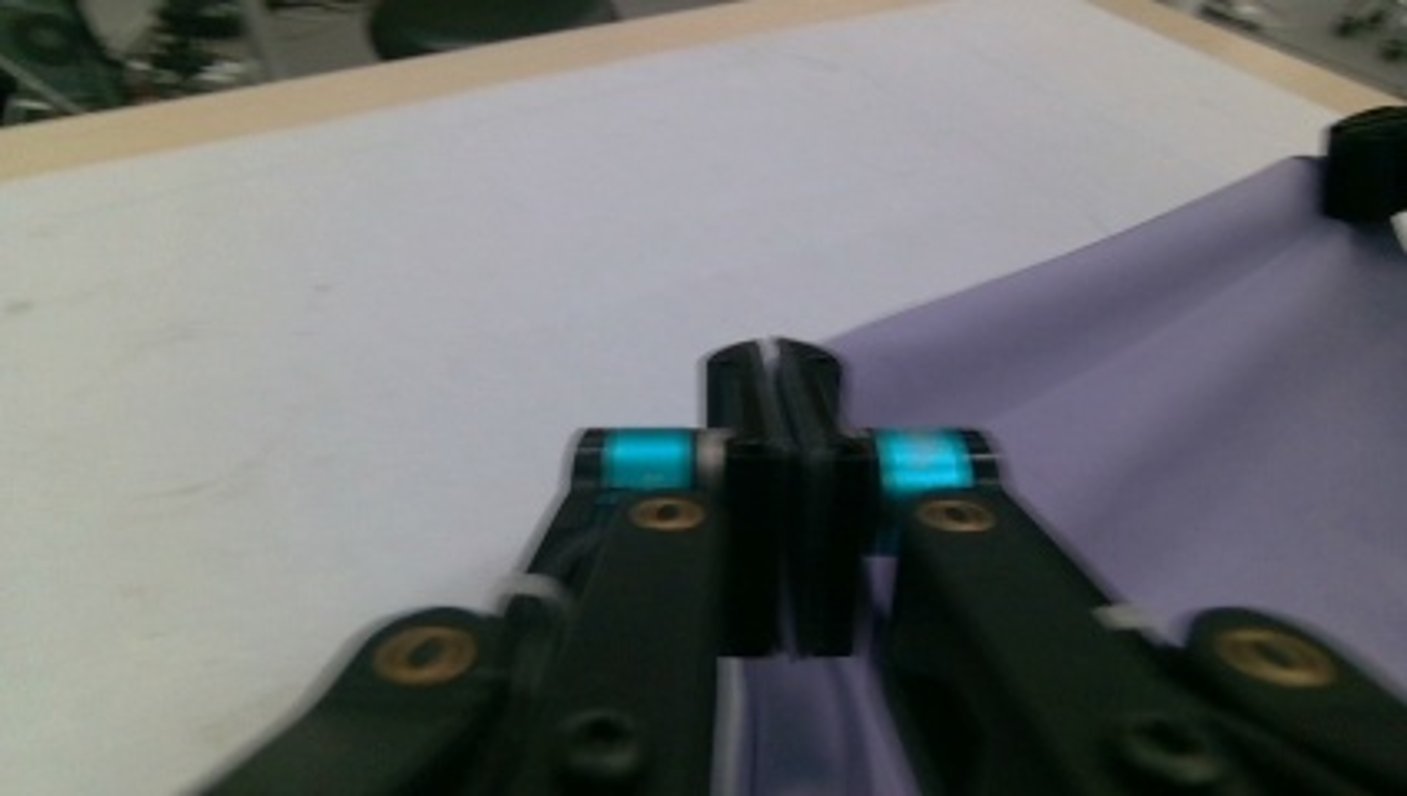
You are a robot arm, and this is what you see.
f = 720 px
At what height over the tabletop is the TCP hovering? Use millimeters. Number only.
47
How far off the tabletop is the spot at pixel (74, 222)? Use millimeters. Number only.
0
